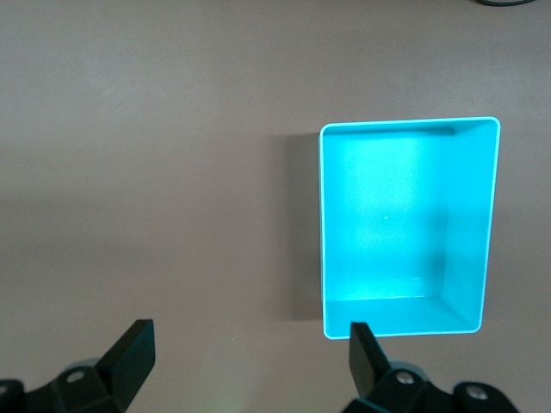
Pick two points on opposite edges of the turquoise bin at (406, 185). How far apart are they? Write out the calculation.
Physical size: about 24.9 cm
Opposite edges: (321, 229), (490, 226)
Apparent size = sqrt((490 - 321)^2 + (229 - 226)^2) = 169 px
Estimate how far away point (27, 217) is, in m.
0.57
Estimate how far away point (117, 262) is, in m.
0.59
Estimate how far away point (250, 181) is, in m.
0.56
